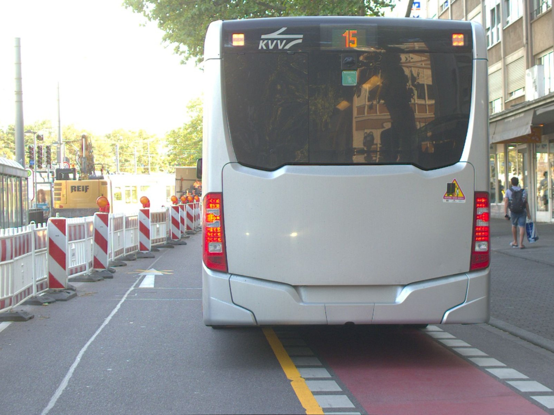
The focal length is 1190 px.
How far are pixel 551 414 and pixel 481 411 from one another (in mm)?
488

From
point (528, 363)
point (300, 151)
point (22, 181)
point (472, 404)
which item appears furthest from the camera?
point (22, 181)

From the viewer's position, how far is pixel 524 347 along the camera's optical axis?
39.2ft

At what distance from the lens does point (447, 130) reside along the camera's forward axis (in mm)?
9907

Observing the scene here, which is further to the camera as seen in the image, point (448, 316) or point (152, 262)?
point (152, 262)

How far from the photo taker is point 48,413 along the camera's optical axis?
8.27 meters

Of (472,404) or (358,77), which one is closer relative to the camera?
(472,404)

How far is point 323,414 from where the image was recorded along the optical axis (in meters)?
8.28

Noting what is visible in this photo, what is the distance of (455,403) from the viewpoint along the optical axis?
28.7ft

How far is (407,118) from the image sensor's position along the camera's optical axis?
990 cm

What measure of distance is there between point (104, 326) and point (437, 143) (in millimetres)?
5453

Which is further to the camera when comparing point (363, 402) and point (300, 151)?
point (300, 151)

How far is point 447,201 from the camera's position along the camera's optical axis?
9.87 meters

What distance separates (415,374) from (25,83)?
43.3 metres

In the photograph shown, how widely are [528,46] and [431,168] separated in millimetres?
34417

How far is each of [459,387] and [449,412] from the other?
3.80 ft

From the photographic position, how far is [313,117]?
9866 millimetres

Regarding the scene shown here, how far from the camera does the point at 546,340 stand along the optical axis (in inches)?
485

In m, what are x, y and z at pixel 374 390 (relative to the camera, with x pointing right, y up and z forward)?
(0.76, -1.43, 9.32)

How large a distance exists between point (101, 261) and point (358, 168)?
12.1 m

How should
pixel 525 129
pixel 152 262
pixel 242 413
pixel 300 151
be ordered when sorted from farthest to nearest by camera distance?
pixel 525 129 → pixel 152 262 → pixel 300 151 → pixel 242 413

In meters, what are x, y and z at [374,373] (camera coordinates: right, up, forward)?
(0.83, -1.40, 10.10)

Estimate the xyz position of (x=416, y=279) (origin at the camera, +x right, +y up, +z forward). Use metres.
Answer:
(1.16, -0.60, 9.91)
